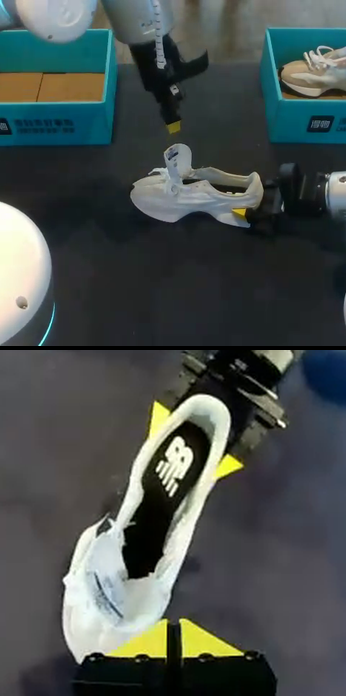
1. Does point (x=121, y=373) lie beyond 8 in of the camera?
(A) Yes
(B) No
A
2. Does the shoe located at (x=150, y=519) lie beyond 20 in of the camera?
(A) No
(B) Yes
A
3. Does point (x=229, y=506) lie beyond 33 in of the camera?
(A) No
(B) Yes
A
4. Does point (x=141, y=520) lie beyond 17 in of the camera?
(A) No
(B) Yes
A
